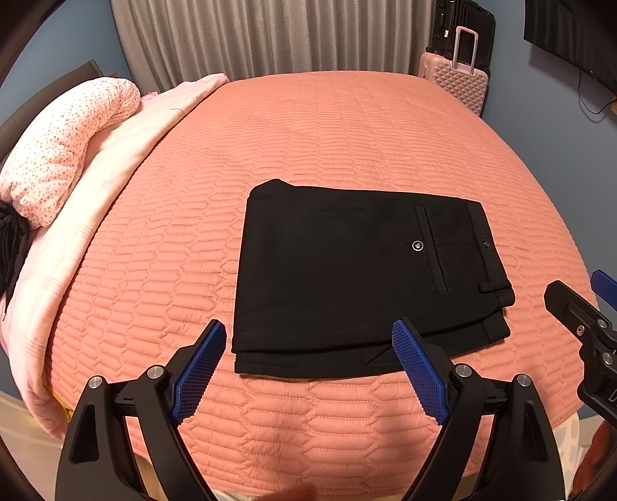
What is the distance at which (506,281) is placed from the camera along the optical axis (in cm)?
26.1

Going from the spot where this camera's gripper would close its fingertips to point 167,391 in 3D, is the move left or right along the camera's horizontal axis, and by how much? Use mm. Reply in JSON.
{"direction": "left", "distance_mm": 51}

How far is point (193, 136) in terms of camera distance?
65.0cm

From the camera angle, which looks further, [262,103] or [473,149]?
[262,103]

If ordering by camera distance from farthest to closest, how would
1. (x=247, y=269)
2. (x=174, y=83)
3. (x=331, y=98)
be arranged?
(x=174, y=83), (x=331, y=98), (x=247, y=269)

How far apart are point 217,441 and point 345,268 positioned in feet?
0.943

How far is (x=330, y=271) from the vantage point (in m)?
0.313

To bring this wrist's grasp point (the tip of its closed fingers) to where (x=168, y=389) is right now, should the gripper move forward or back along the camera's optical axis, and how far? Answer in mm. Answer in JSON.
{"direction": "back", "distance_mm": 65}

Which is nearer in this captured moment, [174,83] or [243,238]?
[243,238]

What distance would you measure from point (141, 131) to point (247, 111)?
1.447 feet

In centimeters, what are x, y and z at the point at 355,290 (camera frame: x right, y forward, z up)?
(5.7, 29.5, -3.8)

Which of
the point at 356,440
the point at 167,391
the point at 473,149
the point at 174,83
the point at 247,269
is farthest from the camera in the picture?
the point at 174,83

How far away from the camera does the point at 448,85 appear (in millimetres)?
962

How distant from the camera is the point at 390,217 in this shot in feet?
1.144

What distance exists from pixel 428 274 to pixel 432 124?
579 mm

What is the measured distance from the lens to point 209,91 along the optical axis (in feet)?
3.011

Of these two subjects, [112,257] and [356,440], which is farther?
[112,257]

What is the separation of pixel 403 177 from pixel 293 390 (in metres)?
0.440

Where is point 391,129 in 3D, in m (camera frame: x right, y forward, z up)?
(0.226, 0.564, 0.364)

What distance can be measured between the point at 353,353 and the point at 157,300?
323 millimetres

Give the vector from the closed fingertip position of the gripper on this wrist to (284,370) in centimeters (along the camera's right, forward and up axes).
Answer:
(-3.0, 12.6, -9.5)

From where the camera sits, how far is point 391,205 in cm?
36.0

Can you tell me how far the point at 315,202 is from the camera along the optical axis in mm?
379

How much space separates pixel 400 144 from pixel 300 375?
55.9 centimetres

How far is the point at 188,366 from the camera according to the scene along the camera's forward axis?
0.252ft

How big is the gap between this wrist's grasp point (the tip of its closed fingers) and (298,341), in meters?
0.148

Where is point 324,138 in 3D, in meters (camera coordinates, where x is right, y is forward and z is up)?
(0.036, 0.548, 0.310)
